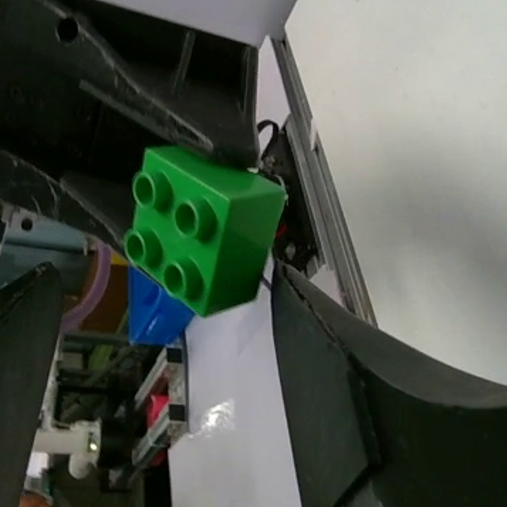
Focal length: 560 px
From the fingertips, the distance to the small green plastic brick seen at [200, 236] comes to 0.028 m.
